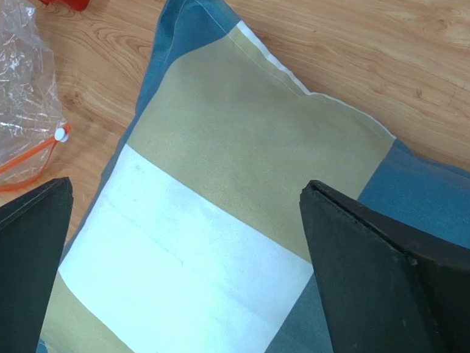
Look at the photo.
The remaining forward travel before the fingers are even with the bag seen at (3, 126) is 0.254 m.
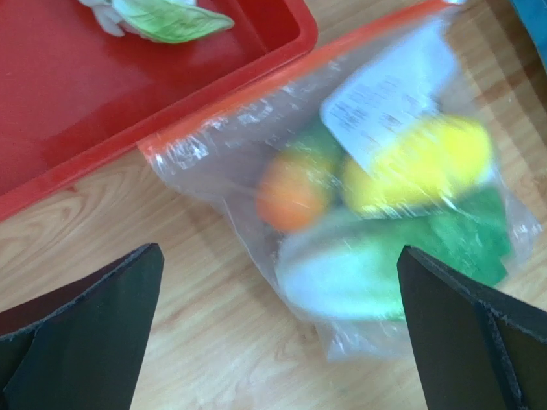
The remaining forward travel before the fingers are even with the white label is 0.156 m.
